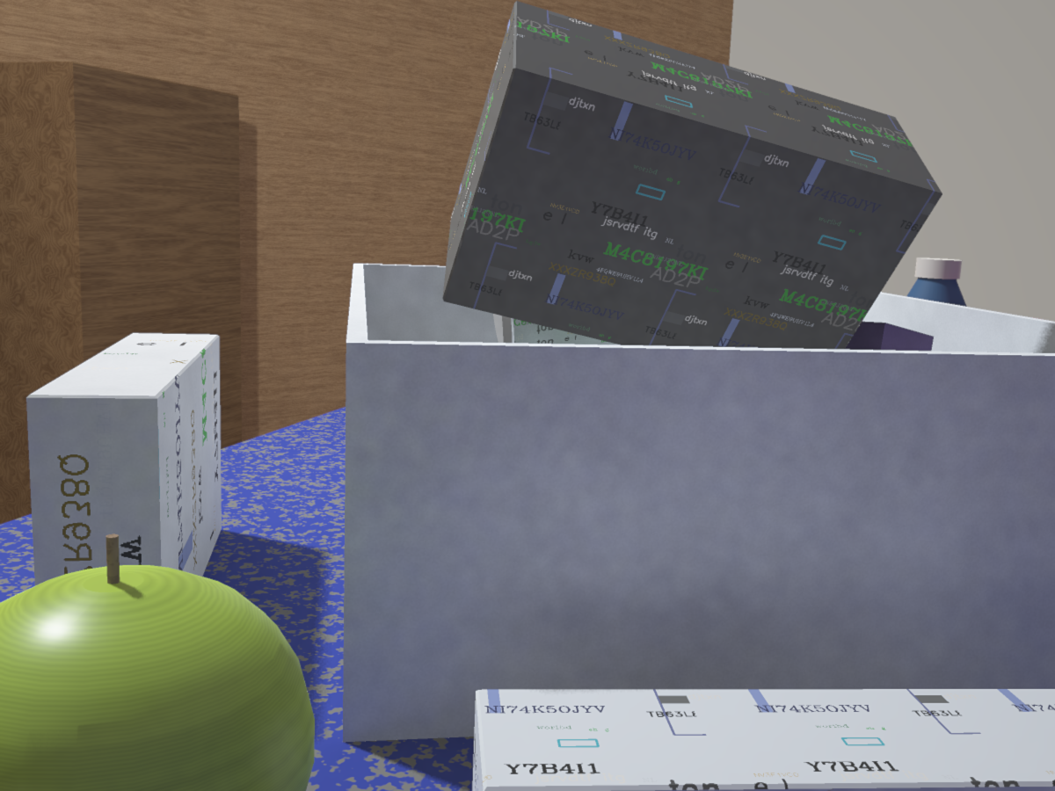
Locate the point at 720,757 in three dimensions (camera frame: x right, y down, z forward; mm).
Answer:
(44, 83, 237)

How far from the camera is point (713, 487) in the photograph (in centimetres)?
31.4

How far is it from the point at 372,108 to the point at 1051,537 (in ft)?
13.230

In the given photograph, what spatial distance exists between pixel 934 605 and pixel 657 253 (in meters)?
0.167

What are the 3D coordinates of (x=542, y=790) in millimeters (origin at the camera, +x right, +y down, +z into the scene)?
(3, 84, 222)

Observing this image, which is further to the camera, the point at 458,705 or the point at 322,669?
the point at 322,669

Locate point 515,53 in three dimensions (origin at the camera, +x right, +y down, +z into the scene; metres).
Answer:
(-0.004, -0.123, 0.374)

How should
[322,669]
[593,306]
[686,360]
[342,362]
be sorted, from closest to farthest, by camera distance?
[686,360] < [322,669] < [593,306] < [342,362]

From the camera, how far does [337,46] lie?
12.984ft

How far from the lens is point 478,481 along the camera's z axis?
0.302 metres

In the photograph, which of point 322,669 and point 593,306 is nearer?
point 322,669

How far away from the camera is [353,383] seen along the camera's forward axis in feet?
0.956

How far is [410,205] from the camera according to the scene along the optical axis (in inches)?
169.80

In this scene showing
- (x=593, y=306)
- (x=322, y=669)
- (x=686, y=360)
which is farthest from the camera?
(x=593, y=306)

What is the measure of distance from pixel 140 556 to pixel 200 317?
3205mm

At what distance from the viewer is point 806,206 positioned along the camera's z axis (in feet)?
1.311

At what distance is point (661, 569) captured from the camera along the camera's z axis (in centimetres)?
31.6

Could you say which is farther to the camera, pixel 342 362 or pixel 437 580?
pixel 342 362

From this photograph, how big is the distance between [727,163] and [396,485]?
0.598 feet

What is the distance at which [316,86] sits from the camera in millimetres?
3921

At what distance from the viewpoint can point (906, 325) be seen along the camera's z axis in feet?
1.832

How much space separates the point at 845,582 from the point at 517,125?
0.639ft
